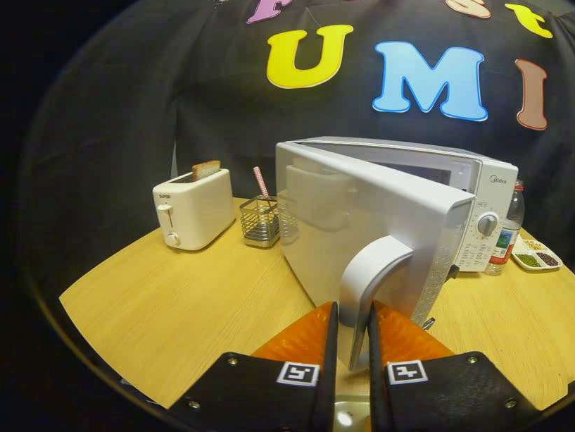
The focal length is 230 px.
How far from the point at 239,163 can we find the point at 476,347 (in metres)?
0.889

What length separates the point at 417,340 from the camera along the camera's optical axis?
3.15 inches

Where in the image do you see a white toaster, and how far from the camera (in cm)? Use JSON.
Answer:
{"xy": [193, 208], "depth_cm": 47.7}

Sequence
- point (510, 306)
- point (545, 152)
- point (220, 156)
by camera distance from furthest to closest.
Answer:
point (220, 156) → point (545, 152) → point (510, 306)

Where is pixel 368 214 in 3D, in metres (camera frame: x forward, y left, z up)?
(0.142, -0.052, 0.001)

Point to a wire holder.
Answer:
(260, 220)

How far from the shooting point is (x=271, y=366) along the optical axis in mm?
71

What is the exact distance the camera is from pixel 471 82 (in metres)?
0.395

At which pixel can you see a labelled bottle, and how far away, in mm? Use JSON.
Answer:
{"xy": [507, 230], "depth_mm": 268}

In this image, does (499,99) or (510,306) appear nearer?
(510,306)

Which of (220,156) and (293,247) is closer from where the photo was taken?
(293,247)

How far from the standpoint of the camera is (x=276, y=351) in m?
0.089

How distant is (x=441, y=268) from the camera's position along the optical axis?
105mm

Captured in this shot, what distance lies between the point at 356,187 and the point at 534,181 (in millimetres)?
768

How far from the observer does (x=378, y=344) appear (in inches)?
3.30

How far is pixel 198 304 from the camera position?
1.132ft

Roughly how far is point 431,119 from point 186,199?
26.57 inches

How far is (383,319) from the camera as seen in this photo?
0.105 metres

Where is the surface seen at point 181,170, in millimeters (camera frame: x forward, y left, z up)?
(956, 498, 226)

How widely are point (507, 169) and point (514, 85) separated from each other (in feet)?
1.665

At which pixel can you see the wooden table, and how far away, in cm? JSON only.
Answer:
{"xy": [179, 309], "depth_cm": 33.1}

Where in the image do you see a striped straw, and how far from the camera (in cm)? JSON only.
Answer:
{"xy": [261, 182], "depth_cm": 59.0}
